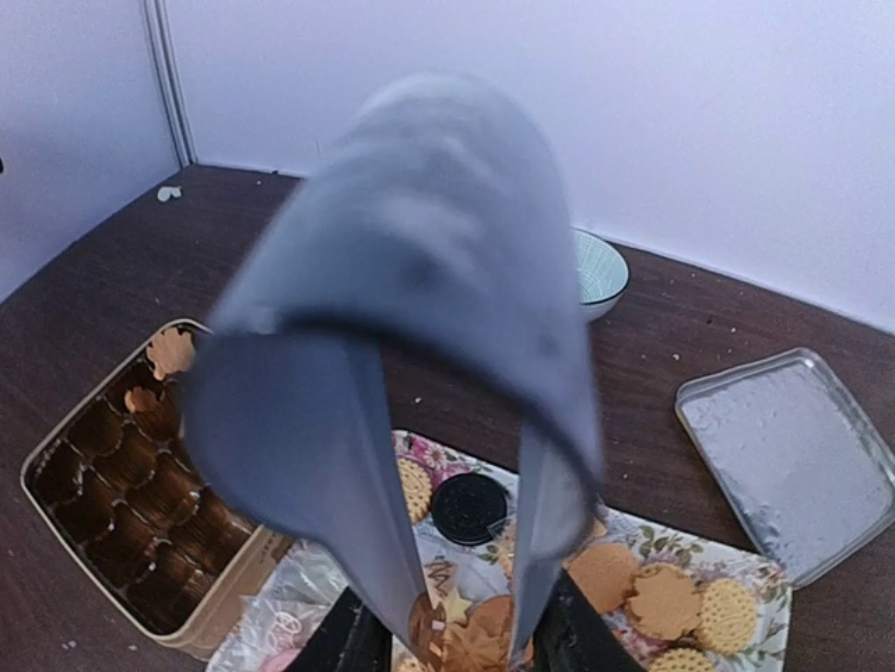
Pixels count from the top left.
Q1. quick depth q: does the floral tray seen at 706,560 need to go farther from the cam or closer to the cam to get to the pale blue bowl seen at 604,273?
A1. farther

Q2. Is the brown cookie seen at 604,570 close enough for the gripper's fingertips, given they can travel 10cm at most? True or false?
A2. false

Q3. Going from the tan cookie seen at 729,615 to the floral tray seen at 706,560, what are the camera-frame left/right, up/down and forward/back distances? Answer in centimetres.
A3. 0.0 left; 2.0 up; 3.7 forward

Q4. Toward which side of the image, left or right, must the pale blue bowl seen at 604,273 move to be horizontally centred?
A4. left

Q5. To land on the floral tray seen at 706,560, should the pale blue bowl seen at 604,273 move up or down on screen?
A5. down

